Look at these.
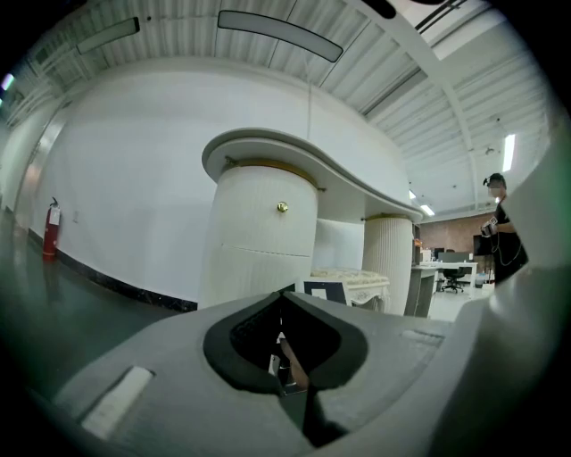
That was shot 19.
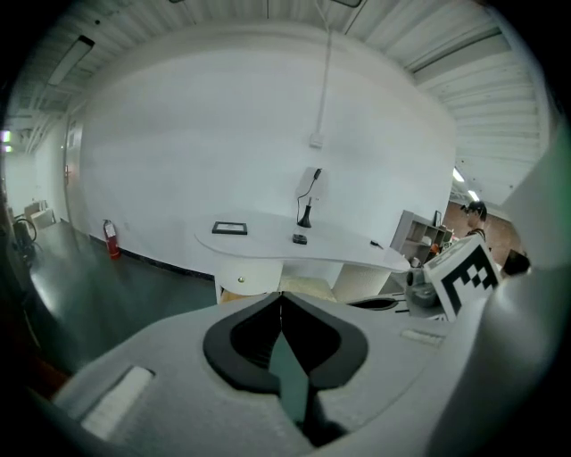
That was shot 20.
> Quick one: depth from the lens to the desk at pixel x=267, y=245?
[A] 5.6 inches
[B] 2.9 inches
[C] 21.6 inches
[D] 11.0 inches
[C]
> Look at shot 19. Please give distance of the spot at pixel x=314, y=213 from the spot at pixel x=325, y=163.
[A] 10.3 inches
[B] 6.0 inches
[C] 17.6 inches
[B]
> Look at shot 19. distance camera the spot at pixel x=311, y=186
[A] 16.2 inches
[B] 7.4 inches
[A]
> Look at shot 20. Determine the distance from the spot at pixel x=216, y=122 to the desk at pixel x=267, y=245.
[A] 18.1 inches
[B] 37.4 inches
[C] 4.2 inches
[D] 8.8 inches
[B]
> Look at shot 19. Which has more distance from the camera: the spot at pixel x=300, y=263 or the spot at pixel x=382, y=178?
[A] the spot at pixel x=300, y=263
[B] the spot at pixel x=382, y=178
[B]
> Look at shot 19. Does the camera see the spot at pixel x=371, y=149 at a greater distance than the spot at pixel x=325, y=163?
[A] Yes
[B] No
[A]
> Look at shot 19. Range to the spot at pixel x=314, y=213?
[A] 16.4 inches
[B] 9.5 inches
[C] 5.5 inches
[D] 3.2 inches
[A]
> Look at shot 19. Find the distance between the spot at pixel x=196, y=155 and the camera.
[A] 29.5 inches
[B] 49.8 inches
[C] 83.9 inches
[A]
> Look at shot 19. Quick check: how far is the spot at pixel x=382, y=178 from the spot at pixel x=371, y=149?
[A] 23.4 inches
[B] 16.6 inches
[B]
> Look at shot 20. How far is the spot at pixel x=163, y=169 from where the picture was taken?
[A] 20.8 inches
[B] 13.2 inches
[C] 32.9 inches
[C]
